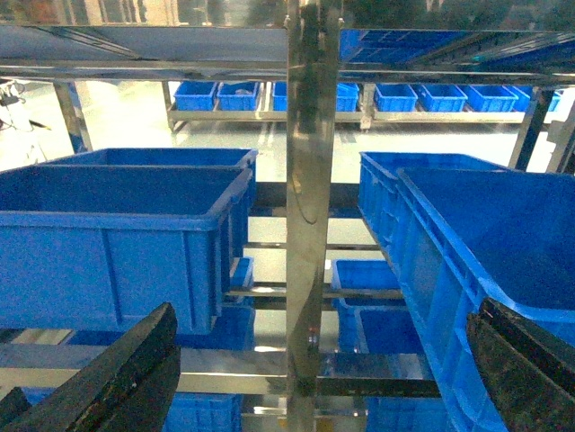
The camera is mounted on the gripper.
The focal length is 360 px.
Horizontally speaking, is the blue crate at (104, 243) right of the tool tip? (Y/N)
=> N
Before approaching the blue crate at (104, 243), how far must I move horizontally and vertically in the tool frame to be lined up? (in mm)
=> Move 242 millimetres left and 174 millimetres down.
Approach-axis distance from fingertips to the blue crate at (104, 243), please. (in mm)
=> Looks like 294 millimetres.
